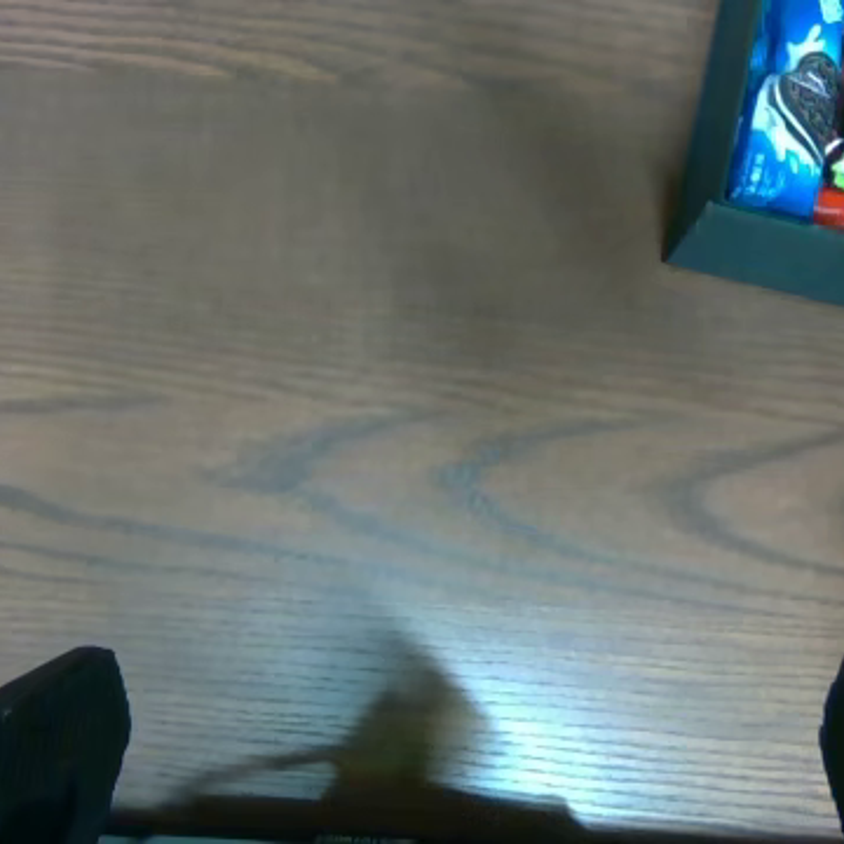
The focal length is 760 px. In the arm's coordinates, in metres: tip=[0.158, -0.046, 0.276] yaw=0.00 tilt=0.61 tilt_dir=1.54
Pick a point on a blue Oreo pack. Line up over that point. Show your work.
Blue Oreo pack: at (786, 120)
Spot straight below the gripper: (453, 576)
Error right in the image ≈ 0.140 m
Error up in the image ≈ 0.195 m
Image right, in the arm's axes = (cos(yaw), sin(yaw)) = (cos(0.00), sin(0.00)) = (1.000, 0.000)
Image up, in the arm's axes = (-sin(yaw), cos(yaw)) = (0.000, 1.000)
Move = error right · image right + error up · image up = 0.140 · (1.000, 0.000) + 0.195 · (0.000, 1.000) = (0.140, 0.195) m
Target = tip + move = (0.158, -0.046) + (0.140, 0.195) = (0.298, 0.149) m
Distance to move = √(0.140² + 0.195²) = 0.240 m
Lined up to begin with (within 0.02 m)? 0.240 ≥ 0.02, so no
